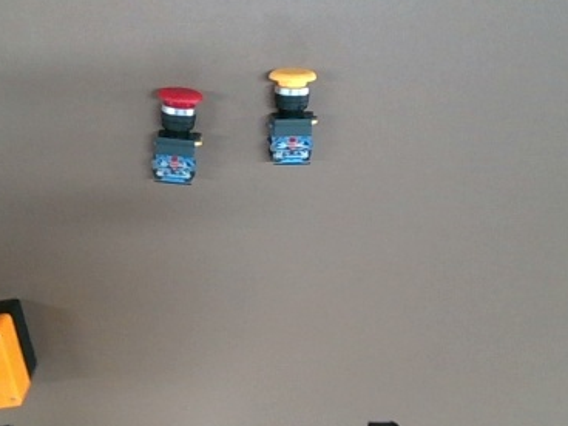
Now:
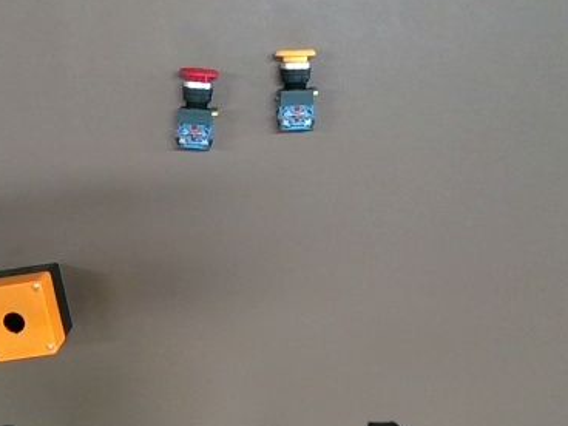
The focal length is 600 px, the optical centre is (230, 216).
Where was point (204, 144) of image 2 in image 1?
[185, 177]
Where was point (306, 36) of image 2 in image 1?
[305, 52]
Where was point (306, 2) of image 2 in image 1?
[306, 13]
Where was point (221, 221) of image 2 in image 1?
[203, 255]
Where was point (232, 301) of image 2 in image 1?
[213, 338]
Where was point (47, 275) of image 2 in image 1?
[7, 318]
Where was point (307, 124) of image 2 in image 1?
[304, 157]
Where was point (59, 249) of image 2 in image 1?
[20, 283]
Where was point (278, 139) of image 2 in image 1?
[270, 170]
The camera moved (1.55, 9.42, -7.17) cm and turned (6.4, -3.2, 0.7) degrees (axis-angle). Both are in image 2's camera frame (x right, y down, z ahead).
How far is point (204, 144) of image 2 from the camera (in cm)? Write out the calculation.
Same point in image 1: (185, 177)
Lens distortion: small
With the camera's turn undone = (185, 177) rotated by (-6.4, 3.2, -0.7) degrees = (219, 244)
Shift in y = 244 - 144 = 100 px
Pixels from centre = 244 - 216 = 28 px
Depth = (focal length × move down - pixels from centre × move ahead) / shift = (600 × 9.42 - 28 × (-7.17)) / 100 = (5652 - (-200.76)) / 100 = 5852.76 / 100 = 58.5 cm
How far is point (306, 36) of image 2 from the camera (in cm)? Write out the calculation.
Same point in image 1: (305, 52)
Lens distortion: small
With the camera's turn undone = (305, 52) rotated by (-6.4, 3.2, -0.7) degrees = (336, 120)
Shift in y = 120 - 36 = 84 px
Pixels from centre = 120 - 216 = -96 px
Depth = (focal length × move down - pixels from centre × move ahead) / shift = (600 × 9.42 - (-96) × (-7.17)) / 84 = (5652 - 688.32) / 84 = 4963.68 / 84 = 59.1 cm
